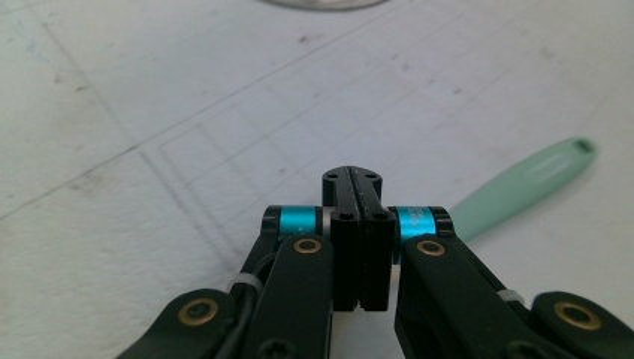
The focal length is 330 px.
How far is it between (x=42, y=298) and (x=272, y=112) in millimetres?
109

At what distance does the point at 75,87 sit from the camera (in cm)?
15.2

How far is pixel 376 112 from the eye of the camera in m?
0.16

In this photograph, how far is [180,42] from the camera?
17.5 centimetres

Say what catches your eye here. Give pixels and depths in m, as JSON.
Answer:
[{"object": "green handle", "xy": [524, 183], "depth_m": 0.143}]

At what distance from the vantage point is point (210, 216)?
124 millimetres

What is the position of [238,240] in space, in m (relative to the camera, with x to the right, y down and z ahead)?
(-0.029, 0.022, 0.120)

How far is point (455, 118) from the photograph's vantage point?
16.1 cm

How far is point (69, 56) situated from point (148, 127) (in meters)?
0.07

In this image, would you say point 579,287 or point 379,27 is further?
point 379,27

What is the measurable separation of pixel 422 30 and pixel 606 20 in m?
0.14

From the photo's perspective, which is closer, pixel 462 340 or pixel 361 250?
pixel 462 340

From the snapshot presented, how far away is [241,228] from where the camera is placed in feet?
0.40

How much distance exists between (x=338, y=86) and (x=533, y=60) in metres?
0.12

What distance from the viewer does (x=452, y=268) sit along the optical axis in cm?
6.2

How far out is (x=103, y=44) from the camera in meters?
0.17

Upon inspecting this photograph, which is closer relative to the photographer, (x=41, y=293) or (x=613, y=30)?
(x=41, y=293)

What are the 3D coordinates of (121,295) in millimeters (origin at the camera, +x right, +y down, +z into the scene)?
(-65, 38, 107)
